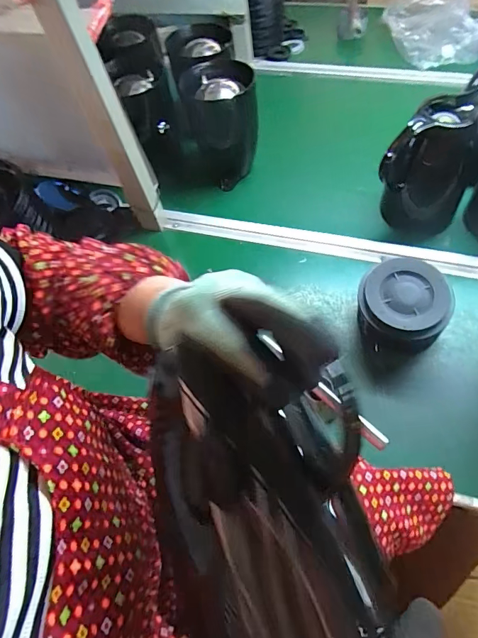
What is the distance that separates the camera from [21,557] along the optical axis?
0.767 feet

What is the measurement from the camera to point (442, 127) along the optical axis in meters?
0.528

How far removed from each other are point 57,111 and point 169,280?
1.370ft

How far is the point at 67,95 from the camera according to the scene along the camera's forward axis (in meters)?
0.549

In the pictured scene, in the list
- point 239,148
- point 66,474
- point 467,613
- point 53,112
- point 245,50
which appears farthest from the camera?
point 245,50

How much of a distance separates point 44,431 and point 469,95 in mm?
666

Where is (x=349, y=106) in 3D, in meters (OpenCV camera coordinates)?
(0.266, -0.507, 0.906)

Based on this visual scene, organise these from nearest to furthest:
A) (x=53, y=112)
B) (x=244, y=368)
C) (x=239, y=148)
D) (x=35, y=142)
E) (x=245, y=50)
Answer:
(x=244, y=368) → (x=53, y=112) → (x=35, y=142) → (x=239, y=148) → (x=245, y=50)

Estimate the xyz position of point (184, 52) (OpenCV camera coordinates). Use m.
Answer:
(-0.104, -0.509, 0.739)

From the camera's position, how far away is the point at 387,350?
59.0 cm

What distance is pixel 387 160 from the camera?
0.563 meters

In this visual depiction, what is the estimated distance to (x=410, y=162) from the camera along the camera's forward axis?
577 mm

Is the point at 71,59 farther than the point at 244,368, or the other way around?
the point at 71,59

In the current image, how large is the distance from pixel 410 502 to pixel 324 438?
0.241 meters

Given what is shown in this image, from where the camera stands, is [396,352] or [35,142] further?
[35,142]

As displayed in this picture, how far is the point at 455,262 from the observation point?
2.051 ft

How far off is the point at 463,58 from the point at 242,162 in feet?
2.119

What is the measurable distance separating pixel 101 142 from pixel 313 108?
1.899ft

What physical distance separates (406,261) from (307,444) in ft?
1.270

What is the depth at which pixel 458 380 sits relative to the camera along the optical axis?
1.793 feet

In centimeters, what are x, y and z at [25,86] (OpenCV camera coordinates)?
(-30.0, -32.9, 56.3)

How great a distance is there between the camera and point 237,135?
0.720 m

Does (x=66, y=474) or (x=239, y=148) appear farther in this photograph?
(x=239, y=148)
